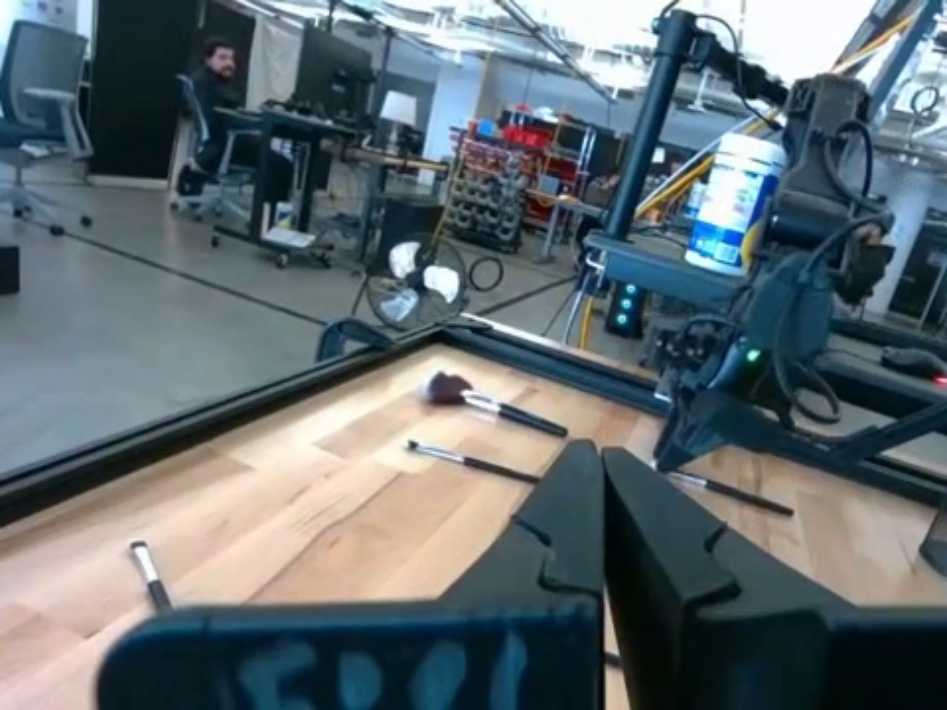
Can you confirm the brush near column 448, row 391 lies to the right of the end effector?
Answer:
no
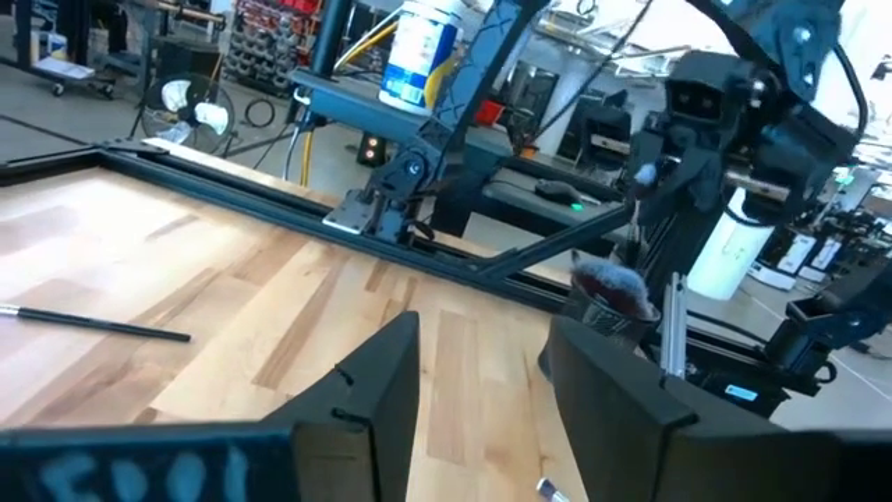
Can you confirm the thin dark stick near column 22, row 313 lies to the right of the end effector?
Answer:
no
